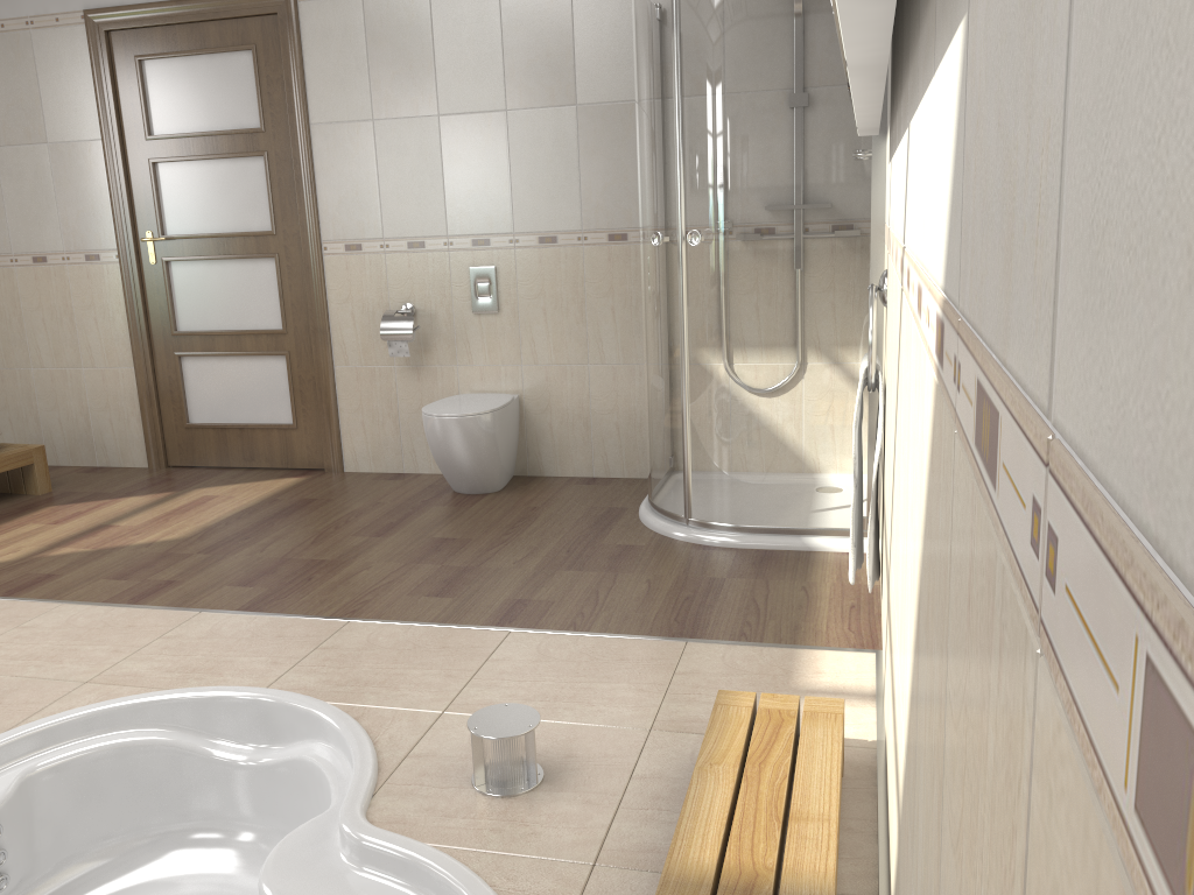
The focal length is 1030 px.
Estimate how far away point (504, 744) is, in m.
2.064
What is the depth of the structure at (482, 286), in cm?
449.3
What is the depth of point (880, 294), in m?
2.753
